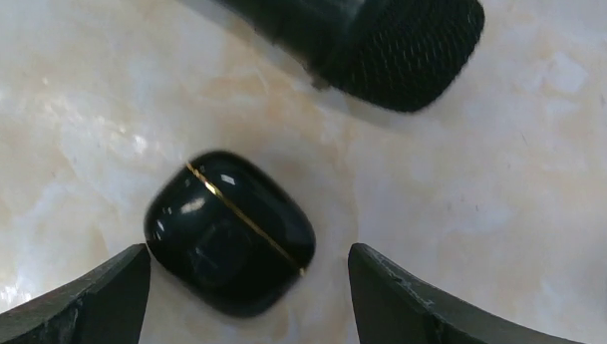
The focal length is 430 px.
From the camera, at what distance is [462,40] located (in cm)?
12.7

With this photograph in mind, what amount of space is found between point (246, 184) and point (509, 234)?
108 mm

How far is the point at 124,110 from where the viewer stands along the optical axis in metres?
0.145

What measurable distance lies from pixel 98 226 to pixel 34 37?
0.223 ft

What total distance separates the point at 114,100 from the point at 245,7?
0.056 m

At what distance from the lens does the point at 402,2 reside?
0.387 ft

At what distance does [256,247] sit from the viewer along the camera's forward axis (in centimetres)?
13.1

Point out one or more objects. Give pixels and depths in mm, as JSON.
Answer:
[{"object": "charging case", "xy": [228, 232], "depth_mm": 129}]

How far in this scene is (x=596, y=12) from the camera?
0.603 feet

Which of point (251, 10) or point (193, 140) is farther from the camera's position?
point (193, 140)

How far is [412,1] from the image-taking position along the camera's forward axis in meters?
0.119

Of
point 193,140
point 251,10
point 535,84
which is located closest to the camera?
point 251,10

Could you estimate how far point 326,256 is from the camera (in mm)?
159

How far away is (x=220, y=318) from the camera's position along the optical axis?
151 millimetres

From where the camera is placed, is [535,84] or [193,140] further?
[535,84]

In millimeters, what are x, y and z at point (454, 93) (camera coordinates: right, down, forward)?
(56, -29, 171)

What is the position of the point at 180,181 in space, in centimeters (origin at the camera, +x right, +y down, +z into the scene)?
(-3.8, 0.3, 13.0)

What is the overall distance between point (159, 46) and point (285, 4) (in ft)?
0.174
